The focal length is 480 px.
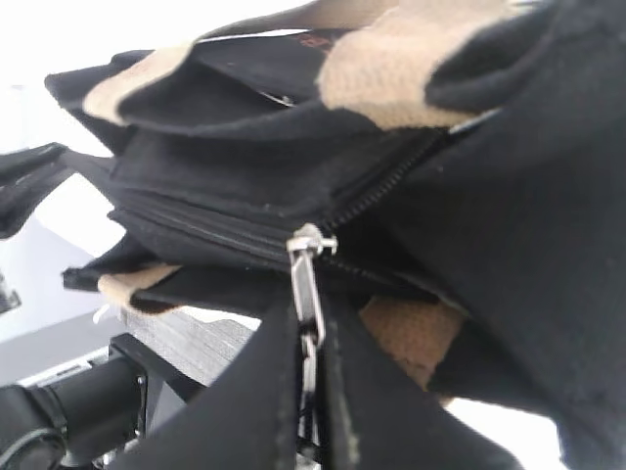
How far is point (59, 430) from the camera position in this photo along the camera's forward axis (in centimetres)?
51.1

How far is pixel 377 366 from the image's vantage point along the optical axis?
0.080m

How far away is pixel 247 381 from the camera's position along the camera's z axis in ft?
0.247

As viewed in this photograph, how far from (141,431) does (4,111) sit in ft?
1.592

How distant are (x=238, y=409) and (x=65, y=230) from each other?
669 millimetres

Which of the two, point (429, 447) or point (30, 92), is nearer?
point (429, 447)

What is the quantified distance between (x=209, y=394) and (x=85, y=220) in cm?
60.1

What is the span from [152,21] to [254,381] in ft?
1.428

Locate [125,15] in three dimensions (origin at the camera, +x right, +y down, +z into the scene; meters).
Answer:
(-0.179, -0.191, 0.458)

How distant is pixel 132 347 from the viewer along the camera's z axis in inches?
23.34

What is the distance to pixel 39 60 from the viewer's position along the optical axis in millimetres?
588

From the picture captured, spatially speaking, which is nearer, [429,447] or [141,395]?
[429,447]

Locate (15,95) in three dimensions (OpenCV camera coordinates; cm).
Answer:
(-41.0, -16.6, 66.1)

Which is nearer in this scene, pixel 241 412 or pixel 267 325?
pixel 241 412

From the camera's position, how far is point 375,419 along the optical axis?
6.5 cm

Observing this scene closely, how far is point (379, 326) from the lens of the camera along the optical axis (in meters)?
0.116

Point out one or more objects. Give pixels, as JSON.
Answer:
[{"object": "zipper", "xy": [310, 269]}]

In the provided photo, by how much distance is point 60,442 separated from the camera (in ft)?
1.659
